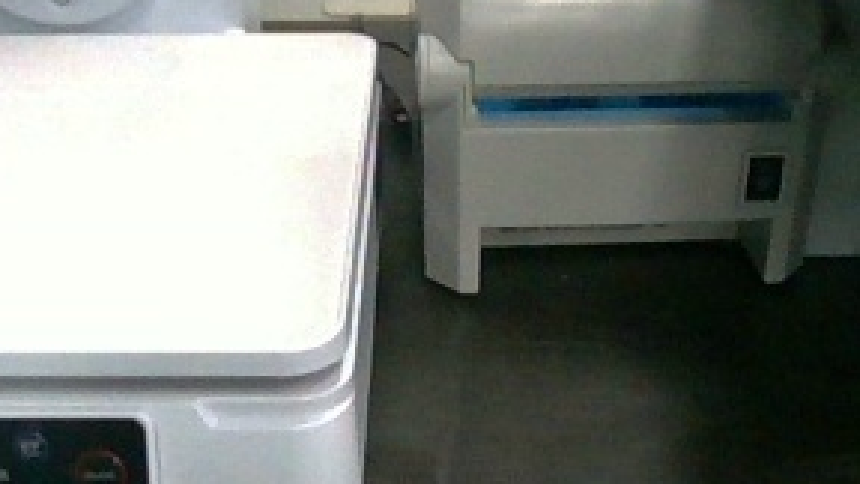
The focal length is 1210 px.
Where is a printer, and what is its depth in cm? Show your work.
Position in the image: (625, 61)
Endpoints: (414, 57), (825, 41)
Apparent span = √((825 - 414)² + (57 - 41)²) = 411 px
Actual span ≈ 17.0 cm
Distance = focal length × actual span / apparent span = 1210 × 17.0 / 411 = 50.0 cm
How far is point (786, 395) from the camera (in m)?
0.487
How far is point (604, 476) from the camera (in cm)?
44.7
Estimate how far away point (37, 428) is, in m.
0.360
